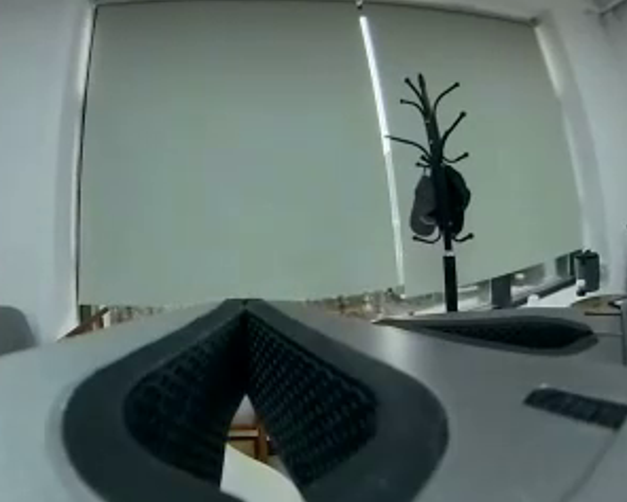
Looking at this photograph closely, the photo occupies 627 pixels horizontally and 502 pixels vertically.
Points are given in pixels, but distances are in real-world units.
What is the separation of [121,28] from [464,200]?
1993 millimetres

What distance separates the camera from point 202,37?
4.663 ft

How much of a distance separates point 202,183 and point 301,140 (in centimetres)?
57.7

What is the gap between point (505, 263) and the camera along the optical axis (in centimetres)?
205.9

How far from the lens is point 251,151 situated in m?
1.565

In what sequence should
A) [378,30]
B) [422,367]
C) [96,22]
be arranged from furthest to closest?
[378,30] > [96,22] > [422,367]

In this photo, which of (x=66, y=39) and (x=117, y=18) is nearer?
(x=66, y=39)

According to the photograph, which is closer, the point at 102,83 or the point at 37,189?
the point at 37,189

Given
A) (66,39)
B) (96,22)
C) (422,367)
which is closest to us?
(422,367)

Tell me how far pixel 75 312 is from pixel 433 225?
69.11 inches

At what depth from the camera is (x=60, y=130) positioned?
1134mm

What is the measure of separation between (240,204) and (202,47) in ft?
3.019

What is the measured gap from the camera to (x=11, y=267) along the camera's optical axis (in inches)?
44.63

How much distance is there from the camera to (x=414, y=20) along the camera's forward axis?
1771 millimetres

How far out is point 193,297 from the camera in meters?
1.571

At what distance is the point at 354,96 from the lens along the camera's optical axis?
5.564 feet

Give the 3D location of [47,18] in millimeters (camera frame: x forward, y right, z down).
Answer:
(1002, -1410, -1174)

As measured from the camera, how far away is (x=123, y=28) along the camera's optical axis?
128.8 cm

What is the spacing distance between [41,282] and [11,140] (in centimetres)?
72.7

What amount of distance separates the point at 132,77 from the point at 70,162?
580 mm

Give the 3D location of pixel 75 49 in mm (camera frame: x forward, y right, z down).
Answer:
(1135, -1246, -1002)

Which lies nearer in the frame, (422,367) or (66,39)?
(422,367)

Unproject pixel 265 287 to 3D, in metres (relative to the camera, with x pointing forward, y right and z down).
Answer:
(1.658, -0.235, 0.186)
